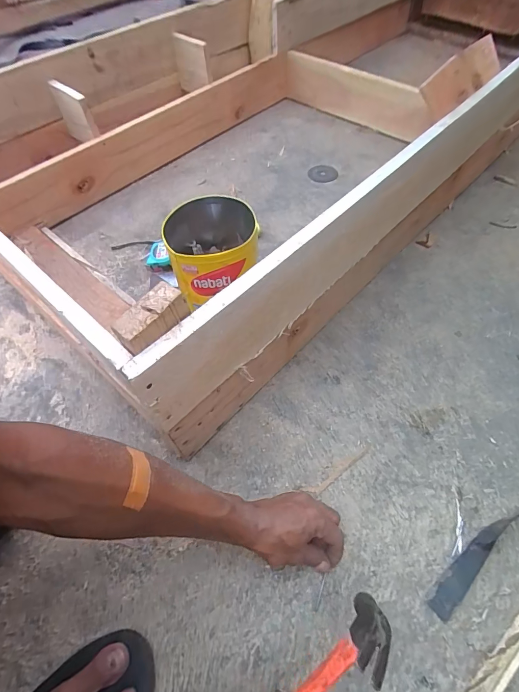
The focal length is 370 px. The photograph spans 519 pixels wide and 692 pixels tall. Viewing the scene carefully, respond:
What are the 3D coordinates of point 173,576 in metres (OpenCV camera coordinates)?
(-0.107, 0.286, 0.454)

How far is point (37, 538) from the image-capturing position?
486 mm

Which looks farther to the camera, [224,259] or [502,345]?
[502,345]

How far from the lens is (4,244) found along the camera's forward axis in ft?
1.401

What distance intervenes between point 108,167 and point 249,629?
907 mm

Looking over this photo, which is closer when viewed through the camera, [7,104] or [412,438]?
[412,438]

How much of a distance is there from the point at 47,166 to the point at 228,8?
72.8 cm

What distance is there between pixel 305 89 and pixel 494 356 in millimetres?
940

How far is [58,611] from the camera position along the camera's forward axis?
442 millimetres

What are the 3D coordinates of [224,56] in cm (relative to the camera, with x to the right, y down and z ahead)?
(-10.5, -87.1, 110.0)

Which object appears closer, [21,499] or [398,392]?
[21,499]

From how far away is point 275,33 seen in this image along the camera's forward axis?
1.125 metres

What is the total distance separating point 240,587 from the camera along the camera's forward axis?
1.472ft

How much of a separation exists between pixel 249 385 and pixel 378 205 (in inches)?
12.41

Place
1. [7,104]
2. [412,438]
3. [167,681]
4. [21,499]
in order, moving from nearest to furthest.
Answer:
[21,499]
[167,681]
[412,438]
[7,104]

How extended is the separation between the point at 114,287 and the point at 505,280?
2.455ft

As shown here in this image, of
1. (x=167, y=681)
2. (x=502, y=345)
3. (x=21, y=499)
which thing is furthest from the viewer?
(x=502, y=345)

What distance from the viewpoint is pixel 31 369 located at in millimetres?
626

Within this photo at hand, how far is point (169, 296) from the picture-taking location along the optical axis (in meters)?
0.352

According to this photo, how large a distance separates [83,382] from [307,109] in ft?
3.356

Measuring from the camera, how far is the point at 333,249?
1.599 feet

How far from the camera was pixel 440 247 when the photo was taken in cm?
75.1

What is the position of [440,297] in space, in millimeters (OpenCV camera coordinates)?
(333, -88, 672)
